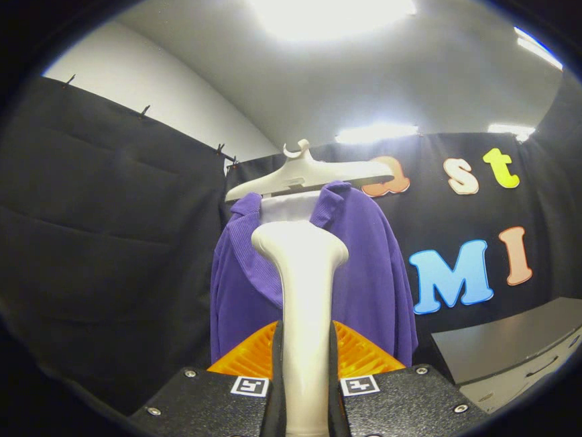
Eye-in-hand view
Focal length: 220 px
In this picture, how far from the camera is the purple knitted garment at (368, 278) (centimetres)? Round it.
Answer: 31 cm.
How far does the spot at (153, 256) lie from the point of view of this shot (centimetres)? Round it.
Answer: 73 cm.
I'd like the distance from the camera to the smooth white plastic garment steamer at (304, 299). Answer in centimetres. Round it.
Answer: 12 cm.
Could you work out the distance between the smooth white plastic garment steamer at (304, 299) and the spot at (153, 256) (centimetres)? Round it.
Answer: 83 cm.
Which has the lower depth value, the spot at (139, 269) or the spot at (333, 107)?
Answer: The spot at (139, 269).
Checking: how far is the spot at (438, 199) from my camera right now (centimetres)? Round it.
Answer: 83 cm.
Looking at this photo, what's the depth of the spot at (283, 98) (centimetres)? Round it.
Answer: 218 cm.
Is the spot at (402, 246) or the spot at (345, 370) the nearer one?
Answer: The spot at (345, 370).
